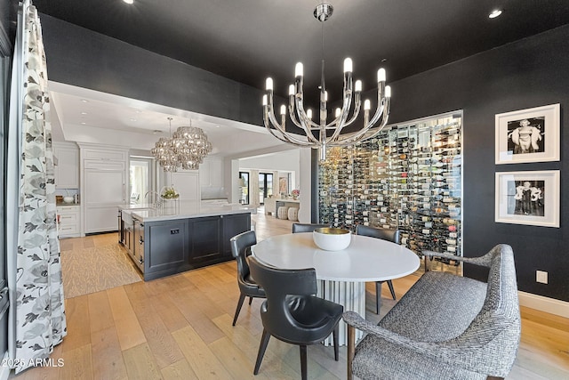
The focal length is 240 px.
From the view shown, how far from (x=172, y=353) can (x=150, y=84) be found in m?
2.58

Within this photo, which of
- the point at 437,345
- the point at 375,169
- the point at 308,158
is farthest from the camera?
the point at 308,158

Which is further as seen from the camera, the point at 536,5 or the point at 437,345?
the point at 536,5

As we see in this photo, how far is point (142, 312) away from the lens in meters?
2.42

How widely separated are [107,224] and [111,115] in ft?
9.60

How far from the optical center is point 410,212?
3.39 meters

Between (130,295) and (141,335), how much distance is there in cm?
97

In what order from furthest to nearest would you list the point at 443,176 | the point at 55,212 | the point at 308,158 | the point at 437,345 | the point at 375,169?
1. the point at 308,158
2. the point at 375,169
3. the point at 443,176
4. the point at 55,212
5. the point at 437,345

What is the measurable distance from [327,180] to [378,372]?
11.8 feet

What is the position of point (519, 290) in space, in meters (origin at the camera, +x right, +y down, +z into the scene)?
(2.49, 1.06, 2.56)

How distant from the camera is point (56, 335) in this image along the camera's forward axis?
6.20 ft

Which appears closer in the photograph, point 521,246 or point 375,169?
point 521,246

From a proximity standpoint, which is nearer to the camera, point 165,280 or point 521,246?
point 521,246

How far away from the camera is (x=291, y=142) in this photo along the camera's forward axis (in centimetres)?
225

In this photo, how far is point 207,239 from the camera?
3812 mm

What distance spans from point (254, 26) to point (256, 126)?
1492 mm

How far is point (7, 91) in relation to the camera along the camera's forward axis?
1.62 m

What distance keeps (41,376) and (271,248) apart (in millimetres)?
1739

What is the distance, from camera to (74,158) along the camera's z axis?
6086 mm

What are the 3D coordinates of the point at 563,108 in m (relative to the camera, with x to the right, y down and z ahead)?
(2.57, -0.75, 2.23)

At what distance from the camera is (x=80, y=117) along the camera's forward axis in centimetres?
509

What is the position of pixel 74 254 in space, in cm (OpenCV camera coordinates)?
(-386, 118, 444)

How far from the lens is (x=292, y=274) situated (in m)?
1.27
